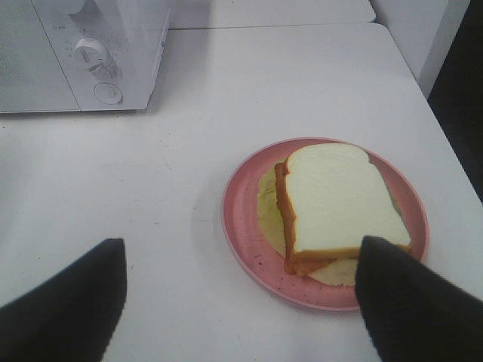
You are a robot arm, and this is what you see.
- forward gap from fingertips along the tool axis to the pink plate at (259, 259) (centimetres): 22.0
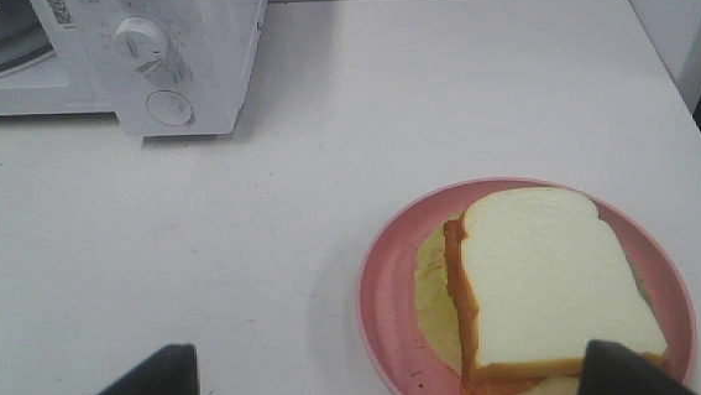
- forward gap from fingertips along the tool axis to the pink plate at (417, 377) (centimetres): 22.2
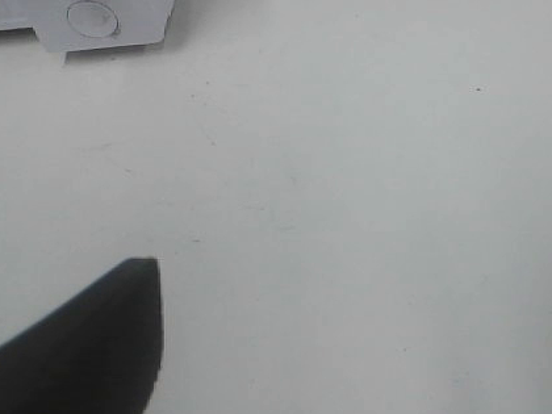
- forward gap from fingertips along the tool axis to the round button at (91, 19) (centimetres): 39.6
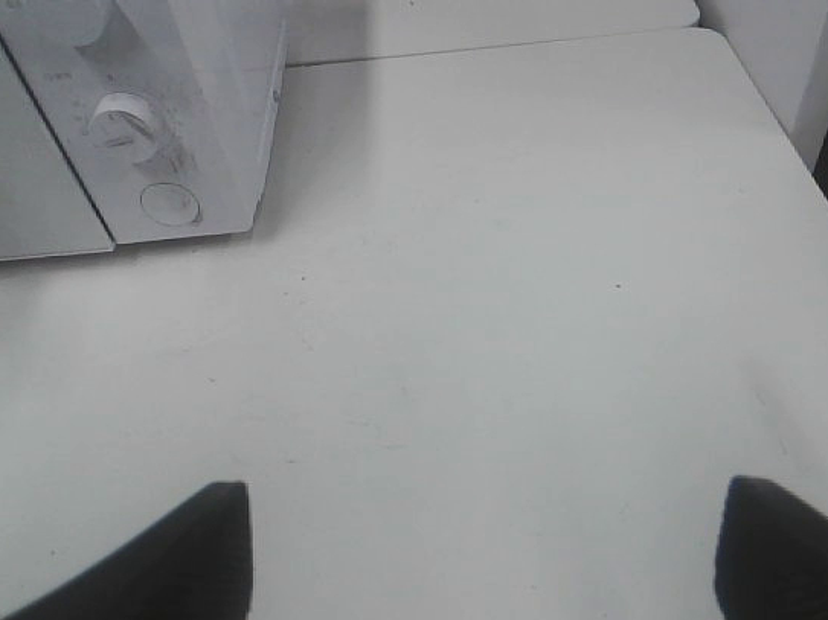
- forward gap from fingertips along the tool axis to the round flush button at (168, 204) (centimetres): 39.6
